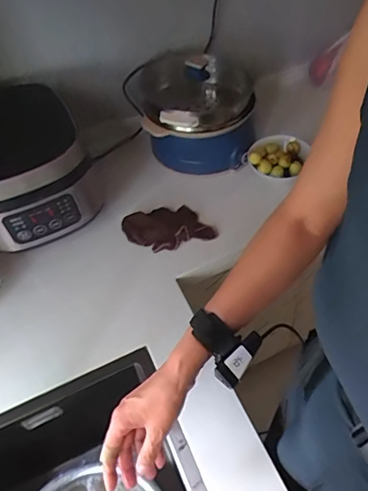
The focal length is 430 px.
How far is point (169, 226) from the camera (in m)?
0.916
